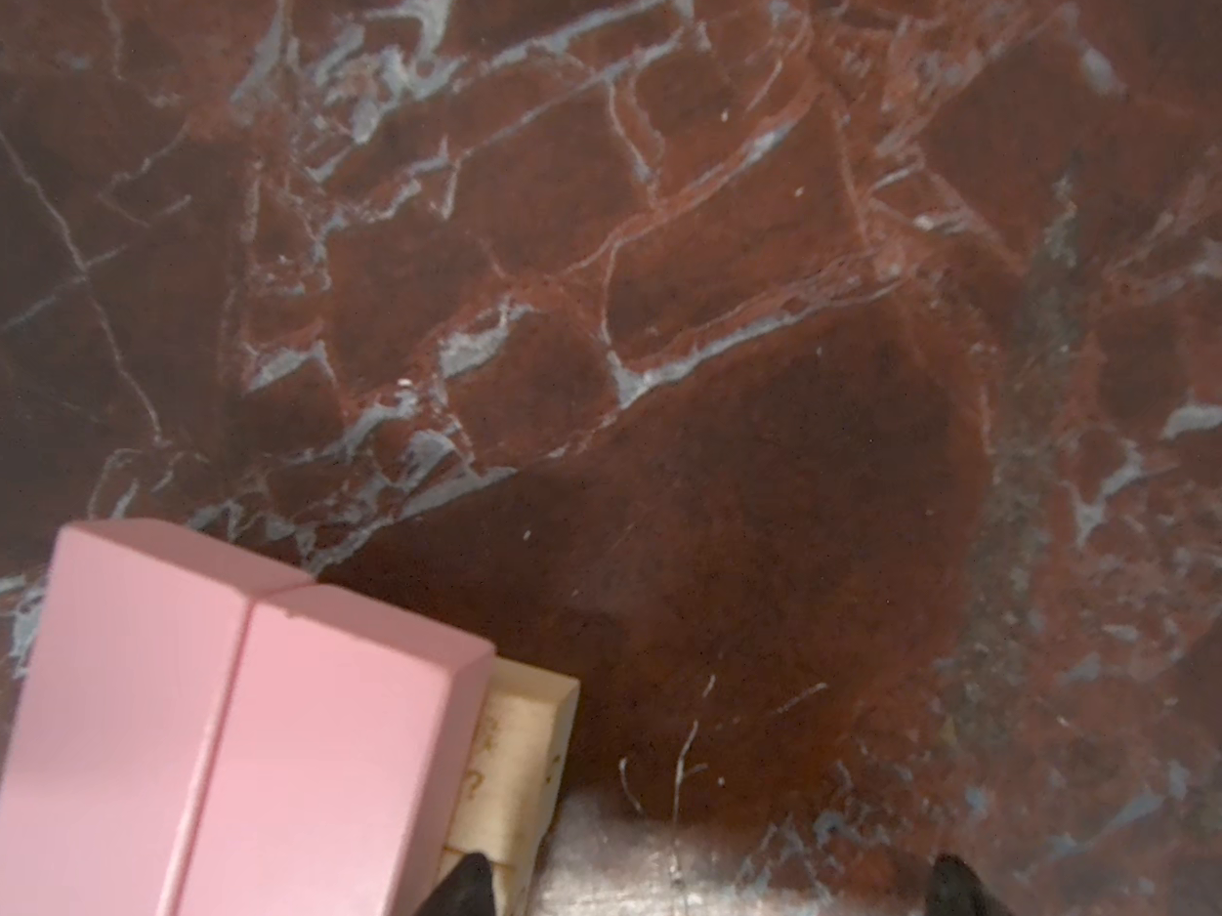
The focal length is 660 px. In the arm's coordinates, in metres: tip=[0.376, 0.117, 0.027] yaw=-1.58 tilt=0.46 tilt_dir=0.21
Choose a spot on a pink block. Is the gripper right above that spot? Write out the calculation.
Pink block: at (358, 695)
Where the gripper would land: (706, 820)
Offset right in the image: about -0.045 m
Offset up in the image: about 0.027 m
Image right, in the arm's axes = (cos(yaw), sin(yaw)) = (cos(-1.58), sin(-1.58)) = (-0.009, -1.000)
Image up, in the arm's axes = (-sin(yaw), cos(yaw)) = (1.000, -0.009)
Move = offset right * image right + offset up * image up = -0.045 * (-0.009, -1.000) + 0.027 * (1.000, -0.009) = (0.027, 0.045) m
Goal = tip + move = (0.376, 0.117) + (0.027, 0.045) = (0.403, 0.162) m
Distance to move = sqrt(0.027^2 + 0.045^2) = 0.052 m
Lined up (within 0.02 m)? 0.052 >= 0.02, so no
